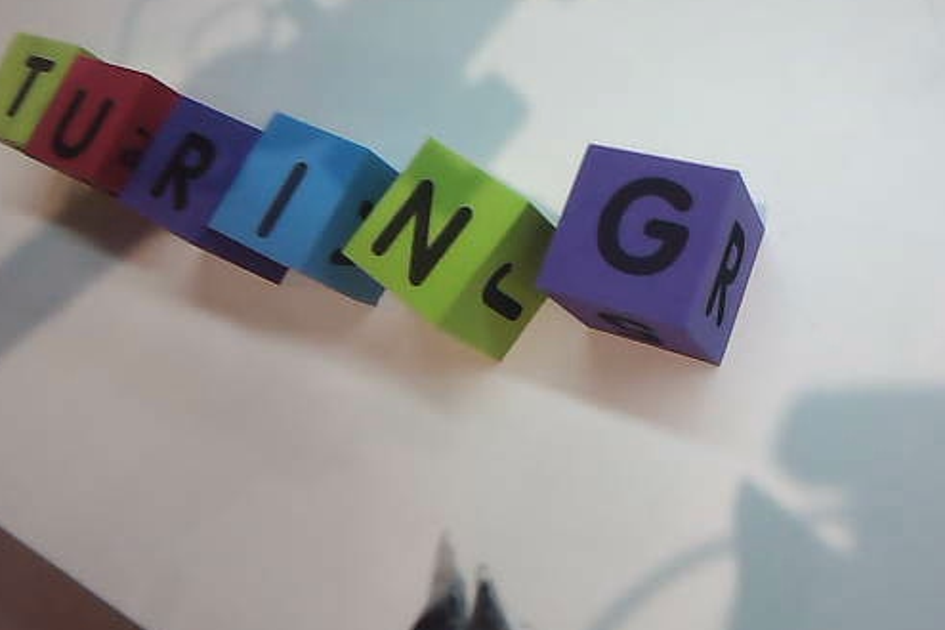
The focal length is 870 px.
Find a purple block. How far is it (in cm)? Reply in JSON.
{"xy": [653, 251], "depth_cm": 25.6}
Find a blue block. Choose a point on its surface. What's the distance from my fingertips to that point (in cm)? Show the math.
Where the fingertips would meet: pixel (466, 596), depth ≈ 9.6 cm
Blue block: pixel (310, 184), depth ≈ 31.5 cm
Forward = object depth - fingertip depth = 31.5 - 9.6 = 21.9 cm
Right of the fingertips ≈ -7.7 cm
Down from the fingertips ≈ -6.4 cm
Straight-line distance = sqrt(forward^2 + right^2 + down^2) = sqrt(21.9^2 + (-7.7)^2 + (-6.4)^2) = 24.1 cm
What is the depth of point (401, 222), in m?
0.29
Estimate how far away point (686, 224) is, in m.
0.26
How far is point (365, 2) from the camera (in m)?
0.41
